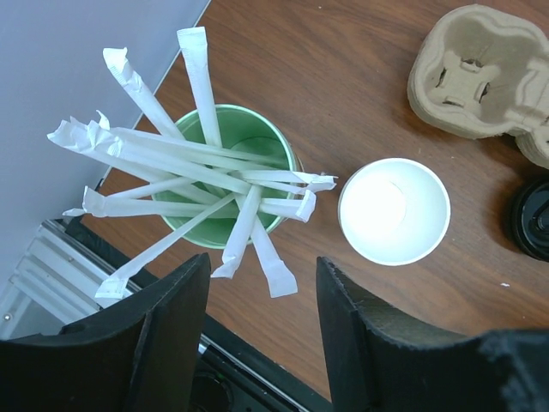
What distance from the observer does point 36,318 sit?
0.43 metres

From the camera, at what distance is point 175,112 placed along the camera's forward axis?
0.40 metres

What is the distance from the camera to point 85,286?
426 millimetres

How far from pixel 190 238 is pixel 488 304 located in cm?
33.1

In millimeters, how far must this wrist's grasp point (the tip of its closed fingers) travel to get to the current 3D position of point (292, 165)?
100

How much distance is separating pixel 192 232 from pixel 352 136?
217 millimetres

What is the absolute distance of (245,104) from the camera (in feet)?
1.28

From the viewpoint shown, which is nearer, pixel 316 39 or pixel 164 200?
pixel 164 200

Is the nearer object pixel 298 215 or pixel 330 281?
pixel 330 281

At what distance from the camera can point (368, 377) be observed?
7.0 centimetres

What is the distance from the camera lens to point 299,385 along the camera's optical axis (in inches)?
15.65

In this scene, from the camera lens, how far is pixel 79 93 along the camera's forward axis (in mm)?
353

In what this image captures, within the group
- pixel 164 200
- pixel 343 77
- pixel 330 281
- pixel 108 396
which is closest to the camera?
pixel 108 396

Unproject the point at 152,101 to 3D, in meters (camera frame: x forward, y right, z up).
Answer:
(0.208, -0.080, 0.067)

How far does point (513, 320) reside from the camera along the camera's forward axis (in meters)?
0.36

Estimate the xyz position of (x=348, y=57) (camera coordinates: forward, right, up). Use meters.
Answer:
(0.373, 0.077, 0.169)

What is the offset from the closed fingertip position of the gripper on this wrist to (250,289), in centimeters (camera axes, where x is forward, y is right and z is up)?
(25.2, -2.7, -7.2)

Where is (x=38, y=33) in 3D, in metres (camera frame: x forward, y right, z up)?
(0.281, -0.205, 0.148)

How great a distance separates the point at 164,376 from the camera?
0.300 feet

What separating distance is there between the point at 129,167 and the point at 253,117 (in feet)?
0.31

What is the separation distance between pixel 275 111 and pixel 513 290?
0.33 metres

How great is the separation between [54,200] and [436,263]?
18.41 inches

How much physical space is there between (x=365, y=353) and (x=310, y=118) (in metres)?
0.34

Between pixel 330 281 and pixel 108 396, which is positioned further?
pixel 330 281

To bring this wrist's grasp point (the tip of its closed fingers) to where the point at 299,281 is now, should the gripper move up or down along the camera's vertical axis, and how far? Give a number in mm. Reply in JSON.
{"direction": "down", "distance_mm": 61}

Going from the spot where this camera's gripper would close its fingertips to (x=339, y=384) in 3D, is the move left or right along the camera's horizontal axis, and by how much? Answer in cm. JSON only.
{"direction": "right", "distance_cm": 2.6}

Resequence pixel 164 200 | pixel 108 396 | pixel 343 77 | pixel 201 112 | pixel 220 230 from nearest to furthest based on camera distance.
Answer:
pixel 108 396, pixel 201 112, pixel 164 200, pixel 220 230, pixel 343 77
